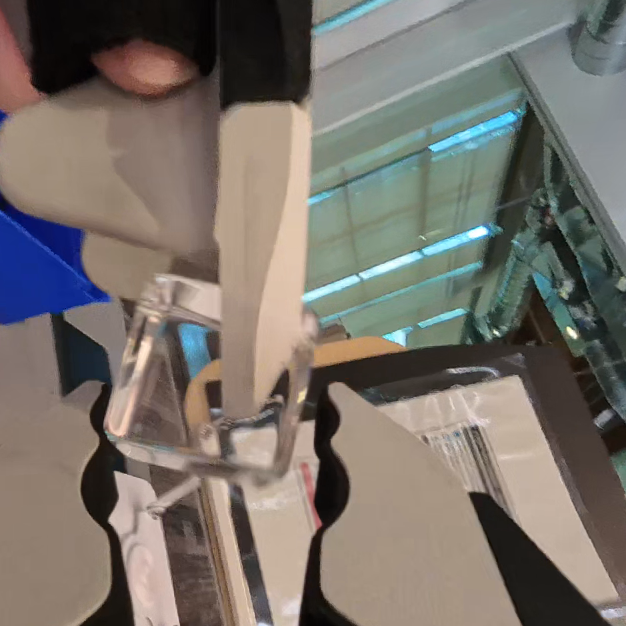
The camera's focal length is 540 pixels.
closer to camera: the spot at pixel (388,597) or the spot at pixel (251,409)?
the spot at pixel (388,597)
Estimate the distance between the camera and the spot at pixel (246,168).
0.097 meters
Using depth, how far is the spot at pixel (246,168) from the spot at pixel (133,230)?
0.024 meters
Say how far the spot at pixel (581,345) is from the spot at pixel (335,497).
4.863 meters
